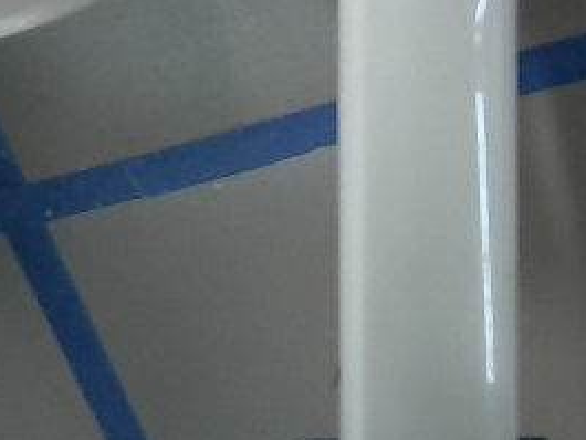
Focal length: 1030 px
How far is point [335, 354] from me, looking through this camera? 241 mm
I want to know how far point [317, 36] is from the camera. 204 mm
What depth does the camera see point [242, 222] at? 226 mm
